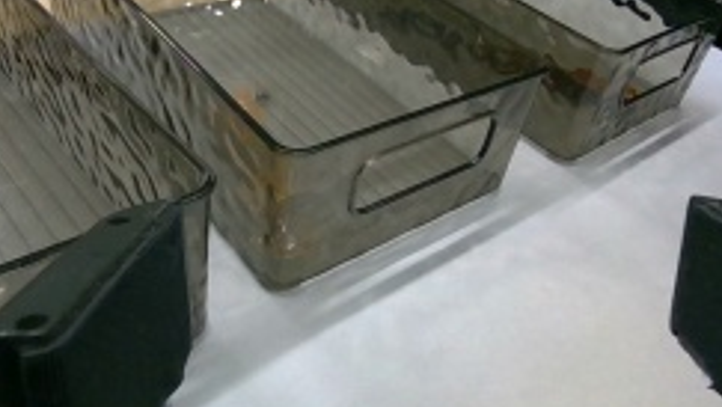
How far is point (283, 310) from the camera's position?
0.879ft

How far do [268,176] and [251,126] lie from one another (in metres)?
0.02

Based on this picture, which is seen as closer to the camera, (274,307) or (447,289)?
(274,307)

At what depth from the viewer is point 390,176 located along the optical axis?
0.34 meters

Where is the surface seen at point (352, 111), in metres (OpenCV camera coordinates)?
(-0.005, -0.055, 0.382)

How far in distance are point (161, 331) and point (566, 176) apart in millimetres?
317

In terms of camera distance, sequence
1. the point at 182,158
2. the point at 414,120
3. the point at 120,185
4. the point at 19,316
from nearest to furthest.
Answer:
the point at 19,316 → the point at 182,158 → the point at 414,120 → the point at 120,185

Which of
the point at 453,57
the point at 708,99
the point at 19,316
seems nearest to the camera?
the point at 19,316

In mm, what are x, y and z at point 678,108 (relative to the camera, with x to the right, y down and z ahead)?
(228, -68, 450)

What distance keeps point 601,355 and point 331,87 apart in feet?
0.73

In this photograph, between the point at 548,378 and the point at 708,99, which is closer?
the point at 548,378

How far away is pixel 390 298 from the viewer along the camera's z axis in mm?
281

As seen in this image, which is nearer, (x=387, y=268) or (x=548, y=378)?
(x=548, y=378)

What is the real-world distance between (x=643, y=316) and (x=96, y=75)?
0.843 ft

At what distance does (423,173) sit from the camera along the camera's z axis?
0.35m

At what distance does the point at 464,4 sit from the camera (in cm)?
38.6

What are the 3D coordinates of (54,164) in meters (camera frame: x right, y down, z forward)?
(-0.144, -0.018, 0.309)

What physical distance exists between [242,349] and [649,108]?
302 mm

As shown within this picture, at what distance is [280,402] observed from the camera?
0.777ft

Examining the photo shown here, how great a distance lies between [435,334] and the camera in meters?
0.27

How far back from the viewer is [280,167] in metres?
0.23

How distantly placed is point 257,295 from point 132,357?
0.638 ft

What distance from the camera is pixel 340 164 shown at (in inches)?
9.49
